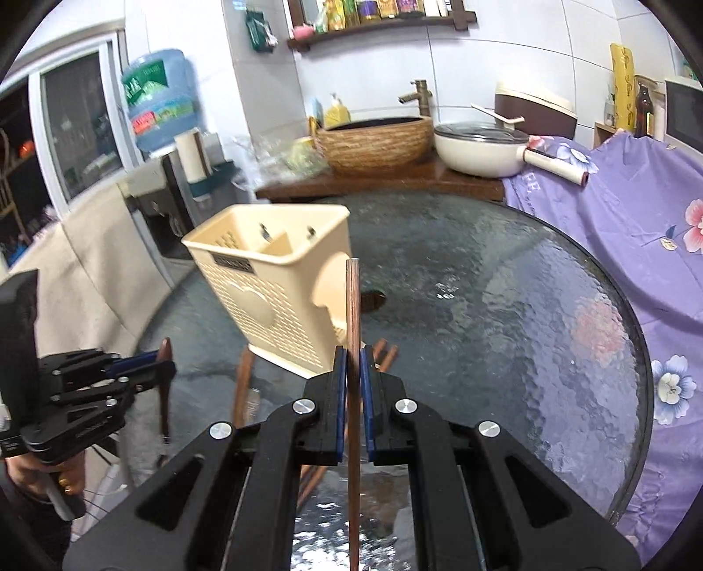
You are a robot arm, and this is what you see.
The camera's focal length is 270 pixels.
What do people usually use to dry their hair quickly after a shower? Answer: A hair dryer
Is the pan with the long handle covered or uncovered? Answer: Covered with a lid
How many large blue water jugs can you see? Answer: Just one
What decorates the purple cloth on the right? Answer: It has a printed pattern of flowers.
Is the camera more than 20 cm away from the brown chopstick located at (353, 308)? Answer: no
